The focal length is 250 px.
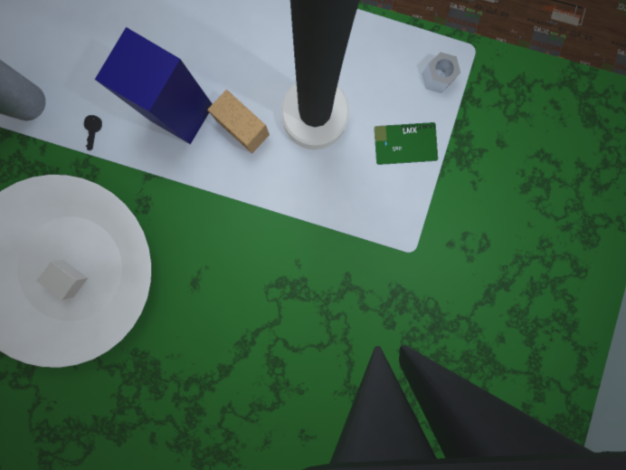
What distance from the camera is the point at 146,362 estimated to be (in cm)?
34.4

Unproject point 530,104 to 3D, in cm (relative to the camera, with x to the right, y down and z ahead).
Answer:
(30.4, -18.2, 35.9)

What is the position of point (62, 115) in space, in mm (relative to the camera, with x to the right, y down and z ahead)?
(-345, -165, 347)

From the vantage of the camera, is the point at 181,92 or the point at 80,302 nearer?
the point at 181,92

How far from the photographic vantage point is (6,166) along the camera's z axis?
34.6 centimetres

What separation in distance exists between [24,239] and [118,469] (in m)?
0.339

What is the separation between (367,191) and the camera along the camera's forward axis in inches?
13.89

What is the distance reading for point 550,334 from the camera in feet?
1.162

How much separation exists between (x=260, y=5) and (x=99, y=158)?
12.13 inches

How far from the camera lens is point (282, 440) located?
0.346 metres

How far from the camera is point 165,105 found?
27.4 centimetres

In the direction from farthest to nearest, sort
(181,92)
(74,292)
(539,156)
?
(539,156) > (74,292) > (181,92)

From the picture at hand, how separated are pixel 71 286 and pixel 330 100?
39.6 cm

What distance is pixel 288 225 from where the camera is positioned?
1.151 feet

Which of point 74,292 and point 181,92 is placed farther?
point 74,292

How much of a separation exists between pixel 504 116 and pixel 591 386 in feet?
1.292

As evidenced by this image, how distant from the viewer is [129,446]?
1.122 ft
